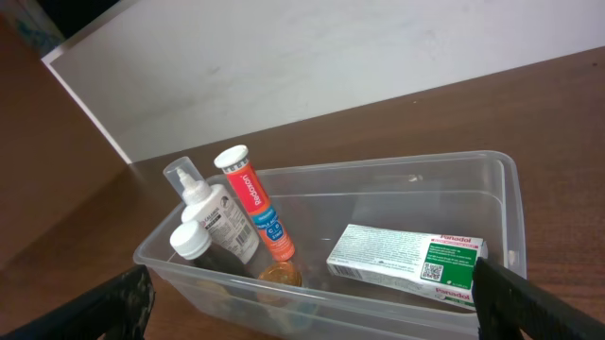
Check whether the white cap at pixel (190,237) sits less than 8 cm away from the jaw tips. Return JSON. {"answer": false}
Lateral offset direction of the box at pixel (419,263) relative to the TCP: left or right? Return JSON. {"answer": "right"}
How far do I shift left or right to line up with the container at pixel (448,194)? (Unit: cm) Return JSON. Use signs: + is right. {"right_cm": 11.9}
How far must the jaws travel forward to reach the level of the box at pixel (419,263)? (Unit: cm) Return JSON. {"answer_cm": 11.5}
